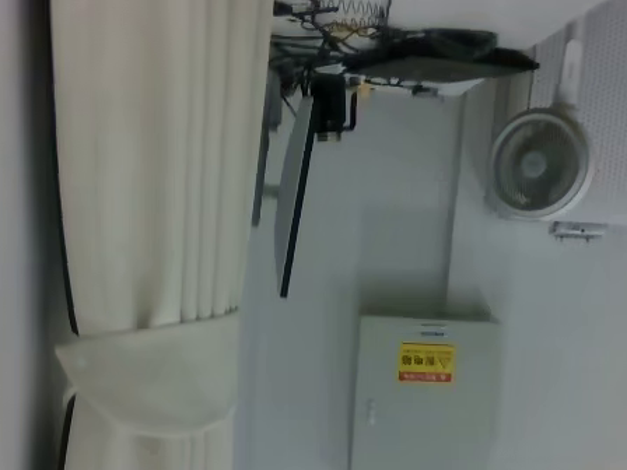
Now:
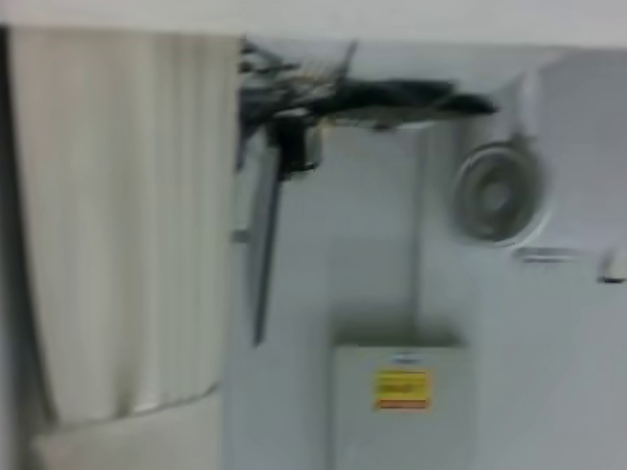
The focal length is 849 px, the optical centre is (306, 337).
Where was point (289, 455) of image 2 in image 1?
[310, 421]
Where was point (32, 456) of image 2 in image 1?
[52, 370]
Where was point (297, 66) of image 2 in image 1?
[336, 9]
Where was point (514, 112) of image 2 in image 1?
[557, 78]
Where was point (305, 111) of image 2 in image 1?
[343, 67]
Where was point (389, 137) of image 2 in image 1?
[428, 102]
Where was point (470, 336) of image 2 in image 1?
[499, 311]
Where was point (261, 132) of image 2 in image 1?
[297, 89]
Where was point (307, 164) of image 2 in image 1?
[343, 125]
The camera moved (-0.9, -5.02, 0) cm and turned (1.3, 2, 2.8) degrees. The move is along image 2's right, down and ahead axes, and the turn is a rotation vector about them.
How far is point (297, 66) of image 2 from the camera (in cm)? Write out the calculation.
In image 1: (336, 9)
Lens distortion: small
Corrected for the turn = (336, 9) rotated by (-1.3, -2, -2.8) degrees = (291, 31)
Shift in y = 31 - 66 = -35 px
Pixels from centre = 31 - 337 = -306 px
Depth = (focal length * move down - pixels from centre * move ahead) / shift = (849 * (-5.02) - (-306) * 0) / (-35) = (-4261.98 - 0) / (-35) = -4261.98 / (-35) = 121.8 cm
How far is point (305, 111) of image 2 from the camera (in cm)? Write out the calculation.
In image 1: (343, 67)
Lens distortion: small
Corrected for the turn = (343, 67) rotated by (-1.3, -2, -2.8) degrees = (301, 87)
Shift in y = 87 - 111 = -24 px
Pixels from centre = 87 - 337 = -250 px
Depth = (focal length * move down - pixels from centre * move ahead) / shift = (849 * (-5.02) - (-250) * 0) / (-24) = (-4261.98 - 0) / (-24) = -4261.98 / (-24) = 177.6 cm
